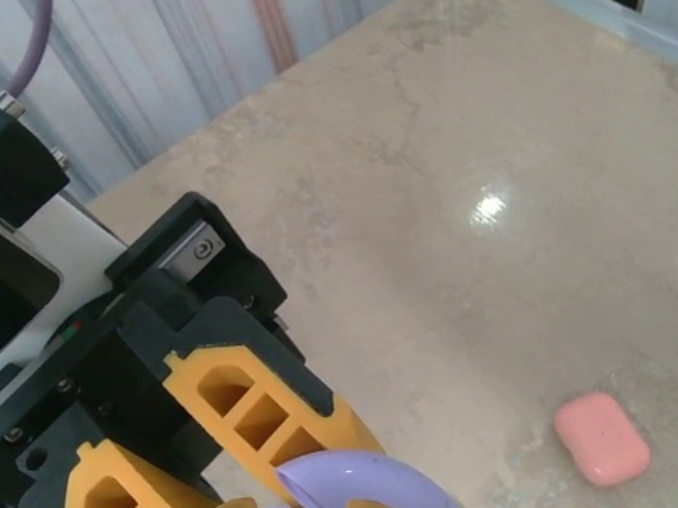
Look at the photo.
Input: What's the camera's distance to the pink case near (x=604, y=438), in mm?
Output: 383
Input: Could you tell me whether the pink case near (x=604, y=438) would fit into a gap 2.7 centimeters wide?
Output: nope
